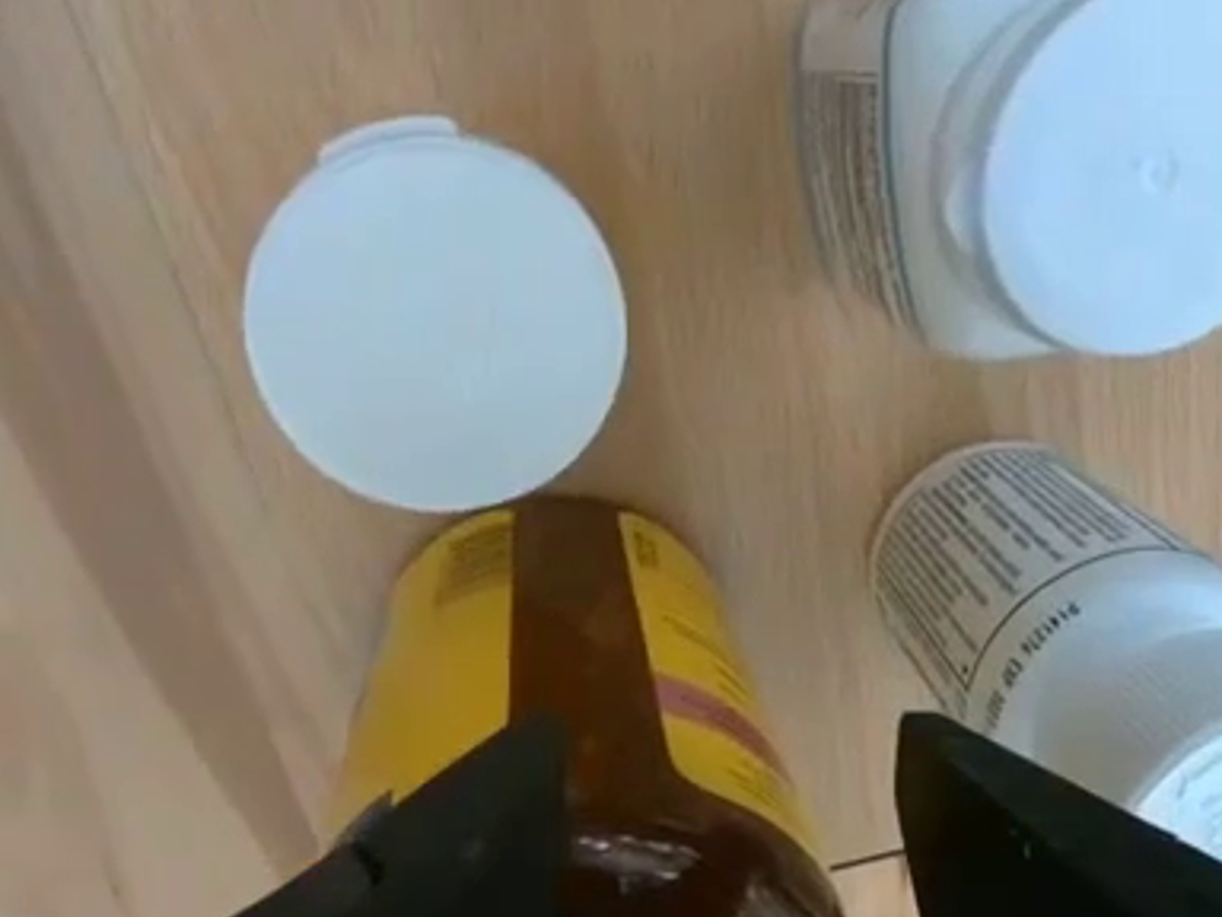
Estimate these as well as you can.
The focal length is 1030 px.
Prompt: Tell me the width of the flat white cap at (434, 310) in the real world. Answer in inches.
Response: Maybe 1.7 inches.

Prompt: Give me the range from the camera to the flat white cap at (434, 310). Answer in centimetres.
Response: The depth is 12.0 centimetres.

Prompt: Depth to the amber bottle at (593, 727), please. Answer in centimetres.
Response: Estimated at 12.8 centimetres.

